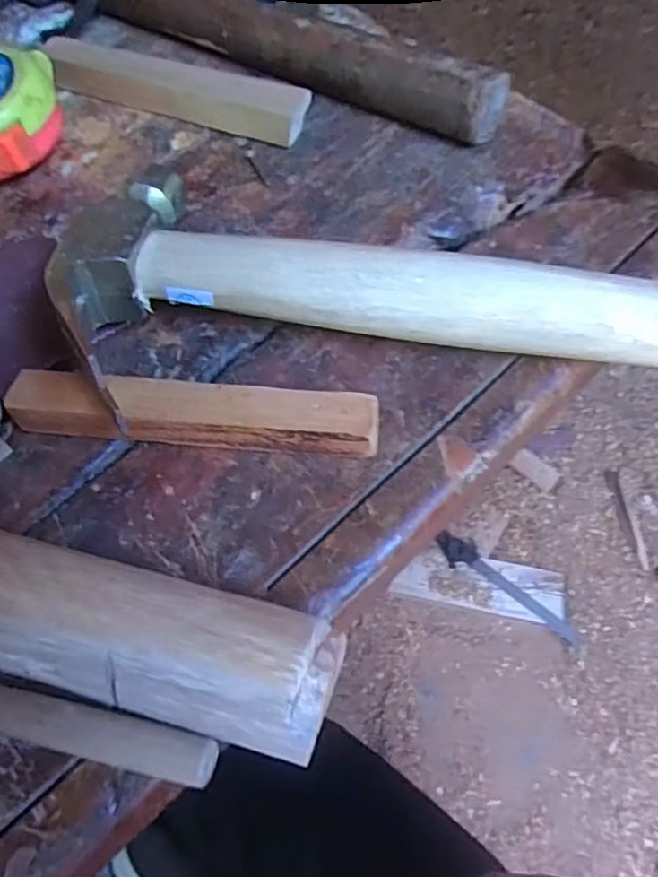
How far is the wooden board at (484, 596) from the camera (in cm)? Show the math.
Opposite edges: (393, 580), (565, 614)
Real span ≈ 29.5 cm
Span in the image = √((565 − 393)² + (614 − 580)²) = 175 px
Focal length ≈ 620 px
Depth = focal length × real span / span in the image = 620 × 29.5 / 175 = 104.5 cm
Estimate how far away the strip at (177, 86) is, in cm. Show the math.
Opposite edges: (45, 53), (305, 118)
Real span ≈ 13.4 cm
Span in the image = √((305 − 45)² + (118 − 53)²) = 268 px
Depth = focal length × real span / span in the image = 620 × 13.4 / 268 = 31.0 cm
